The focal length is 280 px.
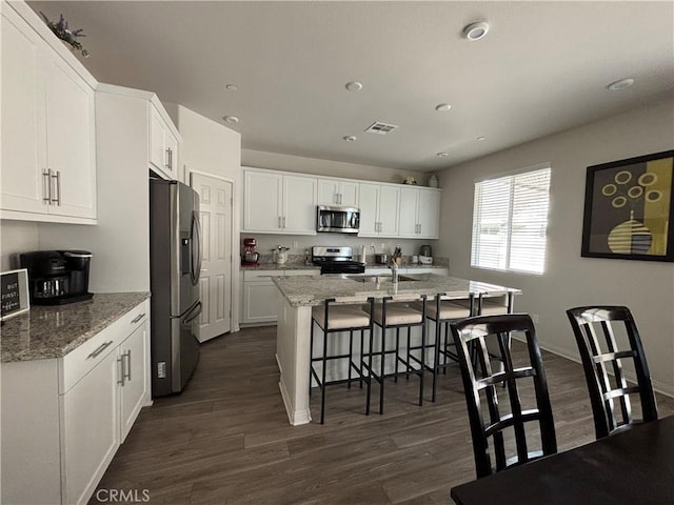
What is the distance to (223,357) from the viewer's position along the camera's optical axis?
313cm

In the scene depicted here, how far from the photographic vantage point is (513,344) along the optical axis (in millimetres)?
3840

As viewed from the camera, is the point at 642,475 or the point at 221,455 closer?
the point at 642,475

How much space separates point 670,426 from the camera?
964mm

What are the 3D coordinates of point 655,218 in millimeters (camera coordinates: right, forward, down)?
(2969, 2650, -319)

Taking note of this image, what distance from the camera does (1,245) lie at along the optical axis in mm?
1588

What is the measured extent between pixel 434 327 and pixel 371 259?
266cm

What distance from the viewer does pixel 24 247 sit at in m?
1.76

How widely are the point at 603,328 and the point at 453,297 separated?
1.20m

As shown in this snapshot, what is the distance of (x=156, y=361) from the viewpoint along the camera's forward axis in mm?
2285

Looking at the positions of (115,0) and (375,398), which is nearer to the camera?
(115,0)

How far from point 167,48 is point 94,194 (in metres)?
1.18

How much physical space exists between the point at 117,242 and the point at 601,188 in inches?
180

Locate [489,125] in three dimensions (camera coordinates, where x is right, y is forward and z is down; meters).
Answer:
(1.77, 3.30, -1.47)

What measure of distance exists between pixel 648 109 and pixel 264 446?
14.5 ft

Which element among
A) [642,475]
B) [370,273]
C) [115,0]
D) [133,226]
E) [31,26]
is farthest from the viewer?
[370,273]

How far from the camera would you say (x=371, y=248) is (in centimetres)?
546

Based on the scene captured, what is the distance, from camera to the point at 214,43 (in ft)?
6.60

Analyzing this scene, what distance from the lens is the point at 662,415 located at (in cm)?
228

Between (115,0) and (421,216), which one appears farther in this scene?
(421,216)

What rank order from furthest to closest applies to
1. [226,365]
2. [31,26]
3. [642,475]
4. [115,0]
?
[226,365] → [115,0] → [31,26] → [642,475]

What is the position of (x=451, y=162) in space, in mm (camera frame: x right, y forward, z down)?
(2003, 4984, -1578)

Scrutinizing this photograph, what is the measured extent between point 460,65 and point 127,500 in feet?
11.3
